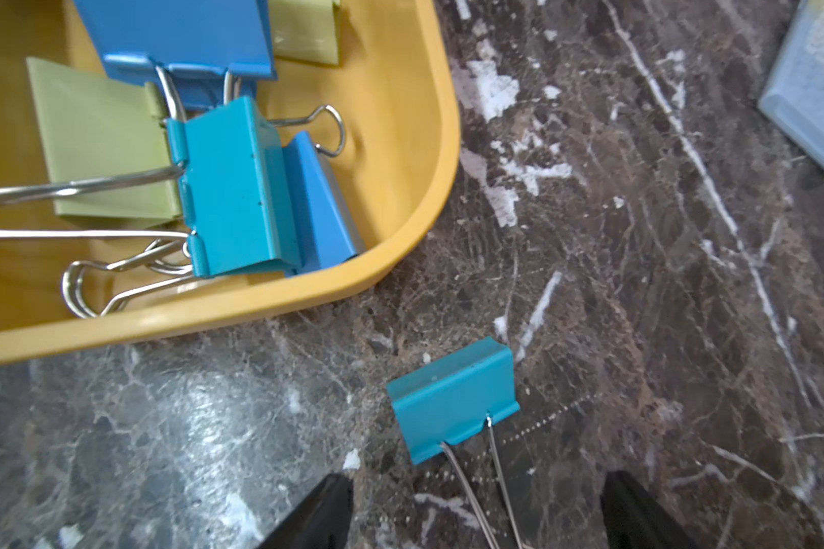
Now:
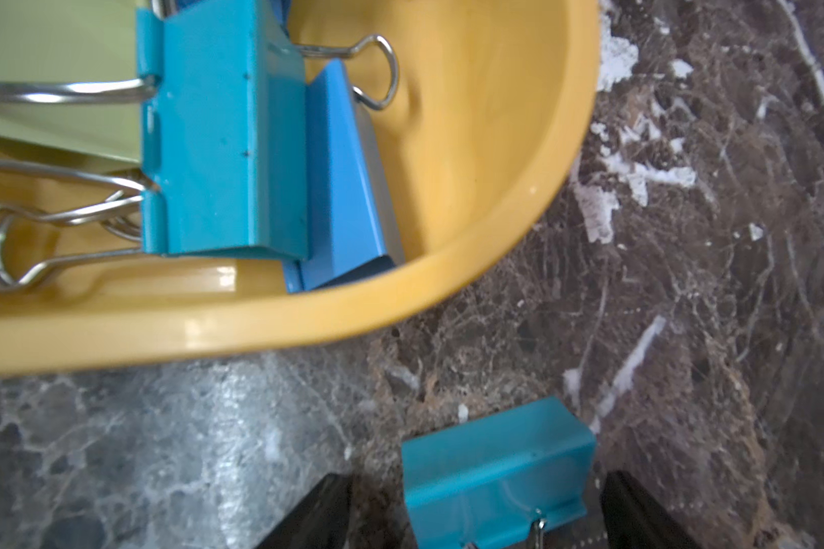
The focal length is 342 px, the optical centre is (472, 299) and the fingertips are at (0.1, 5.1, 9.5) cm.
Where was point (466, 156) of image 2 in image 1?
[402, 178]
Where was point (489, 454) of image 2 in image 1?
[447, 371]
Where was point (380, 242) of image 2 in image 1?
[351, 246]
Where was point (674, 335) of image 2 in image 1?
[569, 282]
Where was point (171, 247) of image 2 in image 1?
[211, 270]
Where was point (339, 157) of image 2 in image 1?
[313, 194]
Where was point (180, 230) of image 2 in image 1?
[216, 258]
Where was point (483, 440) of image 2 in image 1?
[442, 365]
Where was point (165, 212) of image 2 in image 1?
[204, 248]
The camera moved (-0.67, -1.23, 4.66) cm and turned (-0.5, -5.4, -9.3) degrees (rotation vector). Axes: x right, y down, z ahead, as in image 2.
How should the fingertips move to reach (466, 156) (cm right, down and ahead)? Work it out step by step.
Match in image 1: (402, 178)
Lens distortion: small, but non-square pixels can throw off triangulation
Depth ≈ 11.2 cm
Right of the camera ≈ -0.2 cm
Down from the camera ≈ -4.4 cm
Offset = (right, down, depth) - fingertips = (-0.2, -4.4, 11.2) - (0.1, 5.1, 9.5) = (-0.3, -9.5, 1.7) cm
Would closing now pinch that exact spot? no
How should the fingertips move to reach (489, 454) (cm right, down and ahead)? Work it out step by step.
Match in image 1: (447, 371)
Lens distortion: small
With the camera's turn undone = (447, 371) rotated by (0.5, 5.4, 9.3) degrees = (468, 365)
Parallax in y = 365 - 454 = -89 px
Pixels from centre = 365 - 299 = 66 px
Depth = (focal length × move down - pixels from centre × move ahead) / parallax = (342 × (-1.23) - 66 × 4.66) / (-89) = (-420.66 - 307.56) / (-89) = -728.22 / (-89) = 8.2 cm
Right of the camera ≈ 0.4 cm
Down from the camera ≈ 3.5 cm
Offset = (right, down, depth) - fingertips = (0.4, 3.5, 8.2) - (0.1, 5.1, 9.5) = (0.3, -1.6, -1.3) cm
Would closing now pinch that exact spot? no
